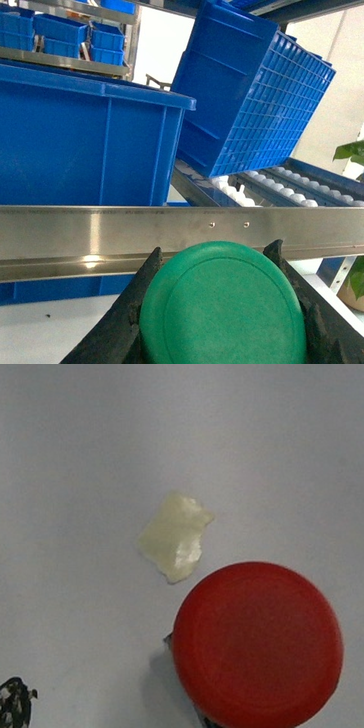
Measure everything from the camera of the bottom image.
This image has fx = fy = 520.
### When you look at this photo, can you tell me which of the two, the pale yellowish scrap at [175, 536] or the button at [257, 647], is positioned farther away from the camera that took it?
pale yellowish scrap

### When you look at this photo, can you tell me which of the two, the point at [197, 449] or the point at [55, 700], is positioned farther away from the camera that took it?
point at [197, 449]

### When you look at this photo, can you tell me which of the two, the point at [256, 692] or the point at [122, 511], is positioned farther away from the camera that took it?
point at [122, 511]

